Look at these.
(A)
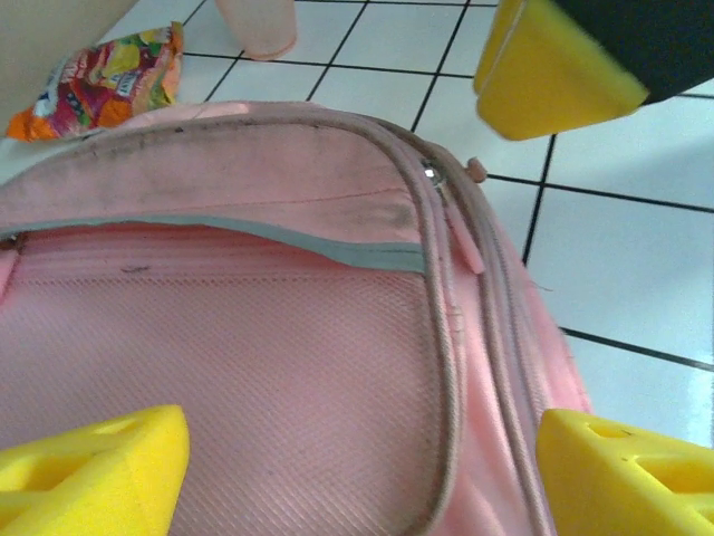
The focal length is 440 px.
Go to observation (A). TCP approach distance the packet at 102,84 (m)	0.35
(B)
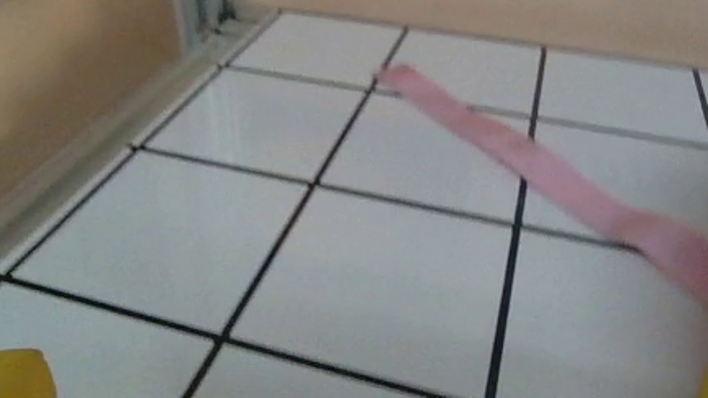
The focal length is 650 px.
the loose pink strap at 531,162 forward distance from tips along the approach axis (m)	0.23
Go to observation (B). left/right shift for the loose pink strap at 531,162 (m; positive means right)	0.09
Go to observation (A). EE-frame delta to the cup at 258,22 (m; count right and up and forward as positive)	(-0.09, 0.10, 0.37)
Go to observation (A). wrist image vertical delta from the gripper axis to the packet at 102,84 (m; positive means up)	0.05
